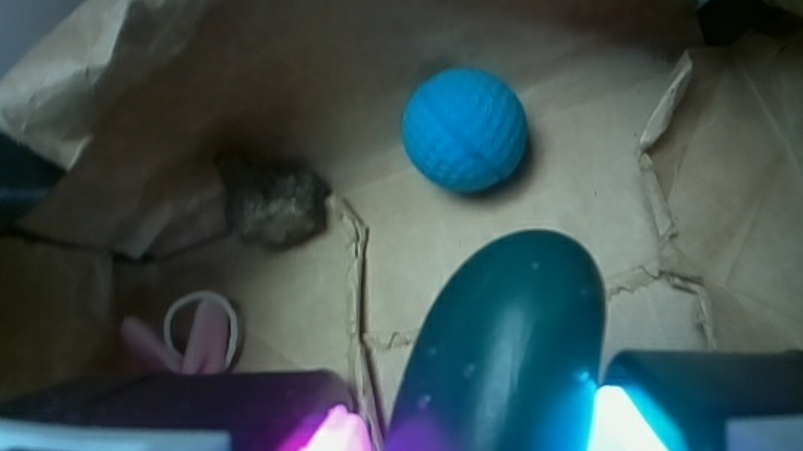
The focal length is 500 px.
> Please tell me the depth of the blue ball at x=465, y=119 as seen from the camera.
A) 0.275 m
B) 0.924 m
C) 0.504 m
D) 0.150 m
D) 0.150 m
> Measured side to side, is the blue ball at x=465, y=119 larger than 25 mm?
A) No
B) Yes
B) Yes
